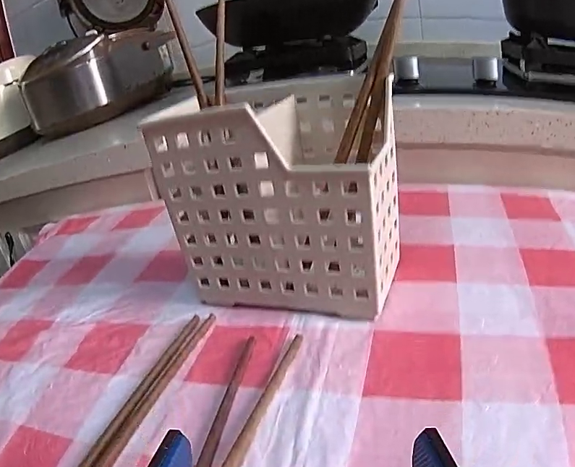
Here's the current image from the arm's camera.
Which is the more distant of pixel <175, 254> and the basket seen at <283, 235>?
[a] pixel <175, 254>
[b] the basket seen at <283, 235>
Answer:
[a]
Estimate the camera's range to pixel <305, 48>.
[a] 201 centimetres
[b] 68 centimetres
[c] 117 centimetres
Answer:
[b]
Measure the straight-line distance from pixel <220, 280> to the basket seen at <283, 235>.
[a] 3 centimetres
[b] 7 centimetres
[c] 15 centimetres
Answer:
[b]
I'd like the distance from the camera to pixel <572, 373>.
[a] 35 centimetres
[b] 21 centimetres
Answer:
[b]
I want the one farther from the camera, pixel <220, 280> or pixel <574, 431>.
[a] pixel <220, 280>
[b] pixel <574, 431>
Answer:
[a]
Depth-wise, pixel <455, 144> or pixel <27, 392>: which comes first?
[a] pixel <455, 144>
[b] pixel <27, 392>
Answer:
[b]
Measure how far pixel <175, 254> and pixel <305, 48> are from each other.
[a] 42 centimetres
[b] 84 centimetres
[c] 11 centimetres
[d] 21 centimetres
Answer:
[a]
Distance, pixel <574, 431> to pixel <455, 144>?
[a] 4 centimetres
[b] 9 centimetres
[c] 17 centimetres
[d] 33 centimetres
Answer:
[d]
